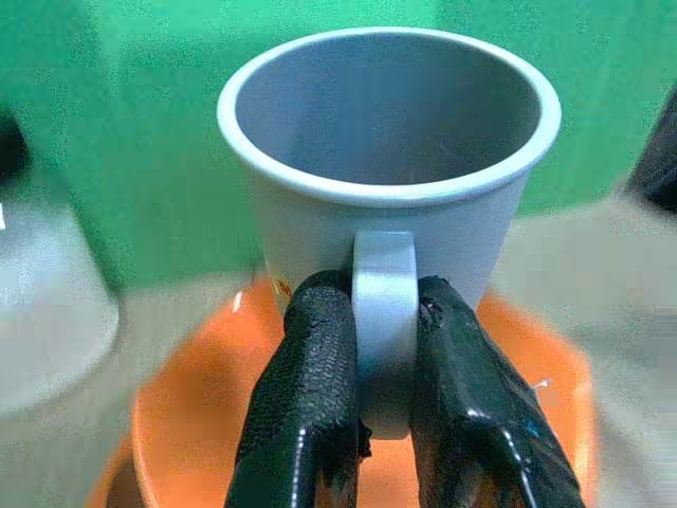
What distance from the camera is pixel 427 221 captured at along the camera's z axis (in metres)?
0.082

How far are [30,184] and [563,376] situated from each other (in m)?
0.284

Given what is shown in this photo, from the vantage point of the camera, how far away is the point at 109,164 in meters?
0.264

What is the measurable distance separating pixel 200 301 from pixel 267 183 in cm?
26.4

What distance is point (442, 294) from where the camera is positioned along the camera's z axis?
0.077 meters

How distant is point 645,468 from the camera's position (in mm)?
234

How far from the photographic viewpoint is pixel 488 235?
0.307ft

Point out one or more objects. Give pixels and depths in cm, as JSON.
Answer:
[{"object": "grey mug", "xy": [388, 201], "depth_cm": 7.7}]

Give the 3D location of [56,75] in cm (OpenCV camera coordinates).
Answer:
(-15.4, -9.5, 23.1)

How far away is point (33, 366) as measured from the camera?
227 millimetres

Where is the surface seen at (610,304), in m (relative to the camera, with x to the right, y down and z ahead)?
(0.213, 0.041, 0.340)

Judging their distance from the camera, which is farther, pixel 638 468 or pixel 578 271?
pixel 578 271

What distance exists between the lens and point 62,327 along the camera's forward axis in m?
0.232

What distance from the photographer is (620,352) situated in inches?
11.82

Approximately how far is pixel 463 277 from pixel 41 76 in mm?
249

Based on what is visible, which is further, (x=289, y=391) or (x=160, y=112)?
(x=160, y=112)

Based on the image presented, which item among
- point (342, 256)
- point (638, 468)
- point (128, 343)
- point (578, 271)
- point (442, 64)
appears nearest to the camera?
point (342, 256)

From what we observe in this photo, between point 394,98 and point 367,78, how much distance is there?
0.010 meters
